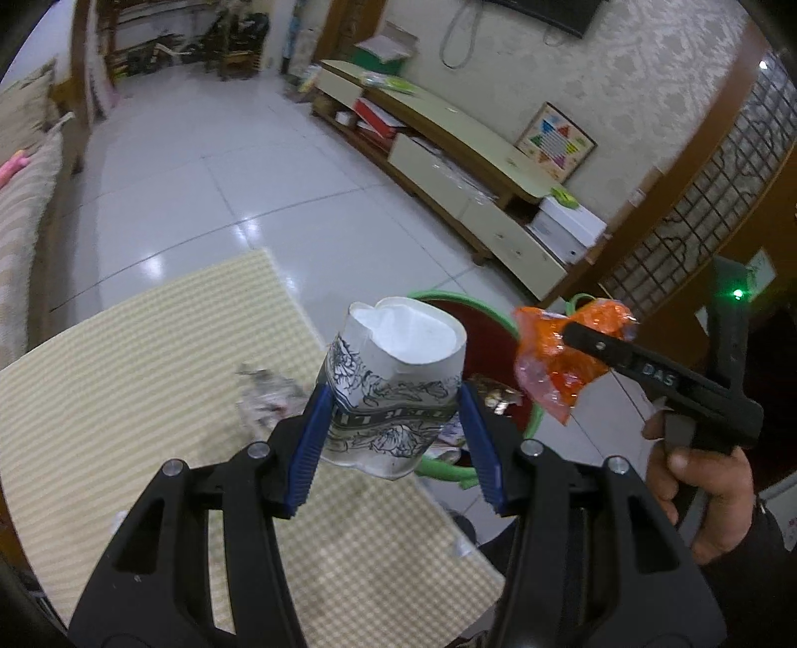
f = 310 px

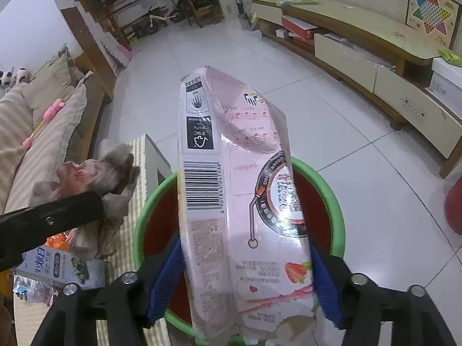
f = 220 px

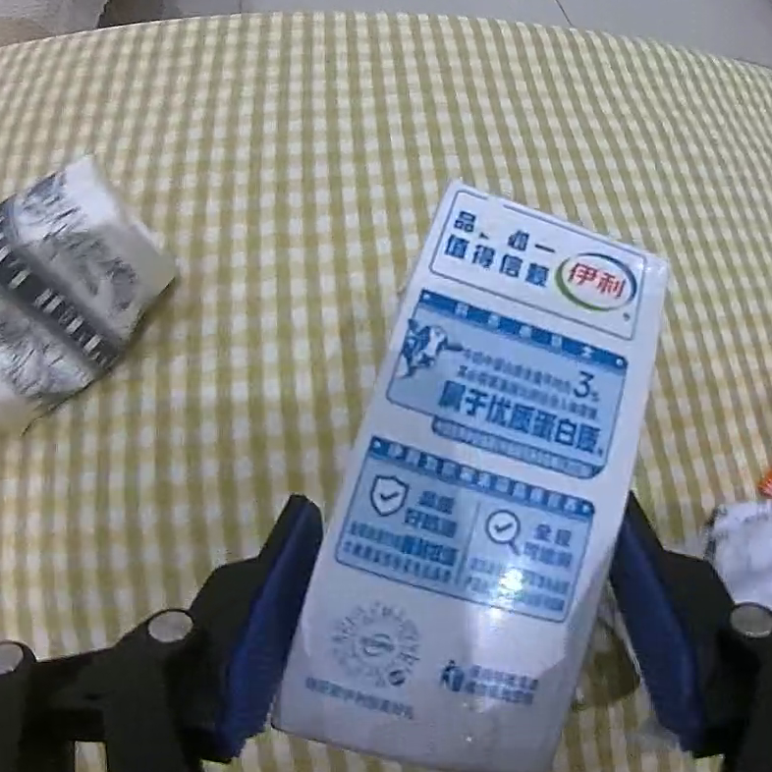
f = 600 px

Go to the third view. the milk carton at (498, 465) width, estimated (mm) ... 51
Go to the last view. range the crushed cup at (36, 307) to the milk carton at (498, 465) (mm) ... 141
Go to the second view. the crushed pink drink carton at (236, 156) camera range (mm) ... 97
